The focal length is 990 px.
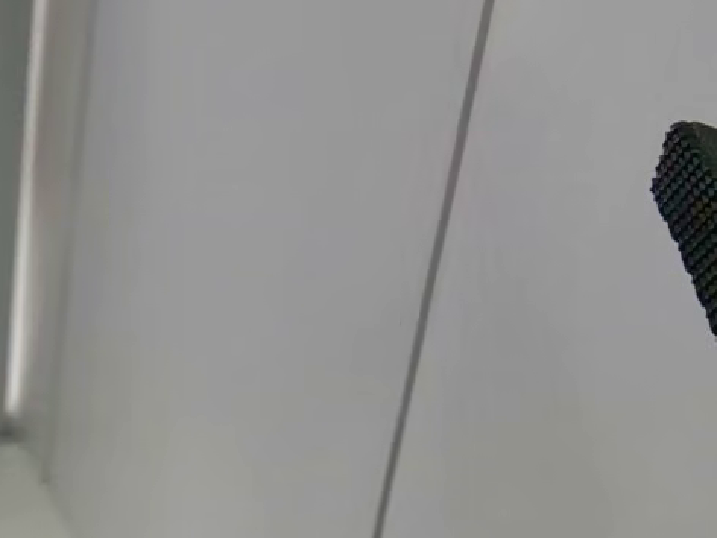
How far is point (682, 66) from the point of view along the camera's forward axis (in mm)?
302

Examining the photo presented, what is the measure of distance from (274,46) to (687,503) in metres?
0.277

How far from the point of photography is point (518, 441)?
368mm

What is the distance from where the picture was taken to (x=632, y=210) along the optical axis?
1.052 ft

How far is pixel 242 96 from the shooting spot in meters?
0.505

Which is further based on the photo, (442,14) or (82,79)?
(82,79)

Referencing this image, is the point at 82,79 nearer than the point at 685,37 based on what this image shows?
No

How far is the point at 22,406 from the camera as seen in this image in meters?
0.826

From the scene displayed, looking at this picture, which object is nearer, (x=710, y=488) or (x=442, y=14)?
(x=710, y=488)

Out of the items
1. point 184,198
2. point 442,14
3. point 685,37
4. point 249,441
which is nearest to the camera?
point 685,37

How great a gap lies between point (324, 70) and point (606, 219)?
164 mm

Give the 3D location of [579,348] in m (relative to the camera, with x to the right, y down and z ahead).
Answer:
(0.071, 0.026, 0.343)

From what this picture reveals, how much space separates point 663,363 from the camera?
318 millimetres

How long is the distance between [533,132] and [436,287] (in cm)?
7.6

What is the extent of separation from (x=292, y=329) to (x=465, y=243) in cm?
12.5

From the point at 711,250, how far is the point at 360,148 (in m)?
0.313

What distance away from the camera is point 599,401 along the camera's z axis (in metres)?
0.338

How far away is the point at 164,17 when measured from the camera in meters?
0.570

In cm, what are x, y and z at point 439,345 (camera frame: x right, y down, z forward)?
(3.0, 2.9, 39.8)

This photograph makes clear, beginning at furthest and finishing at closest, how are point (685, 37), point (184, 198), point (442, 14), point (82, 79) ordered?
point (82, 79)
point (184, 198)
point (442, 14)
point (685, 37)

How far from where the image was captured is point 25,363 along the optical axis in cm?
81.4

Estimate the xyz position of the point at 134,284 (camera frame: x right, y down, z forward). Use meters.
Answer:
(-0.145, 0.010, 0.625)

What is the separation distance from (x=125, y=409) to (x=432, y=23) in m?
0.374
